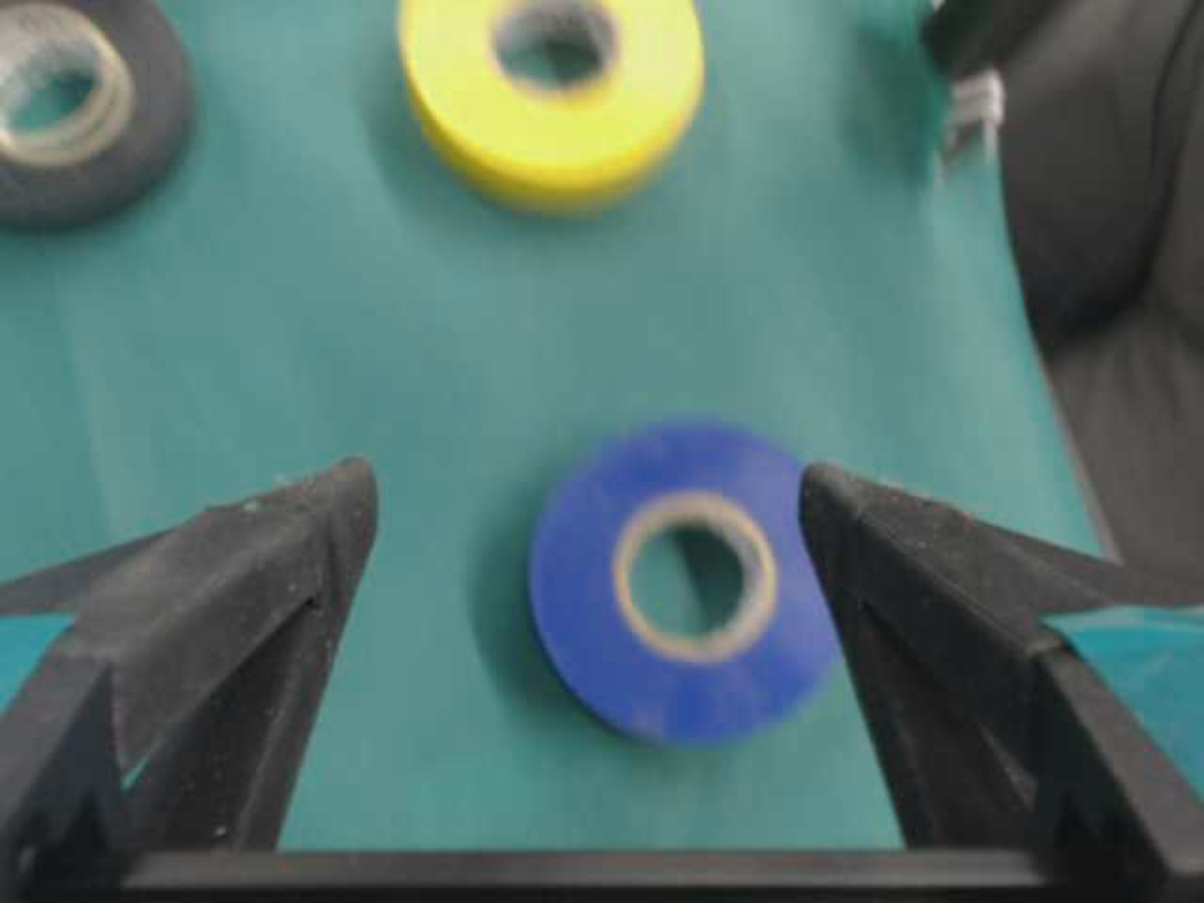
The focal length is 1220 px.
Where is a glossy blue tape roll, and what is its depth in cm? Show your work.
Pixel: (666, 687)
Edge pixels: (645, 434), (709, 740)
Size in the image = √((709 - 645)² + (740 - 434)²) = 313 px
Physical size ≈ 7.0 cm
Depth = focal length · physical size / size in the image = 1220 · 7.0 / 313 = 27.3 cm
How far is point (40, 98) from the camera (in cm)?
30.0
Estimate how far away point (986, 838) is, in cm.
12.4
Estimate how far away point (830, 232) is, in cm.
32.3
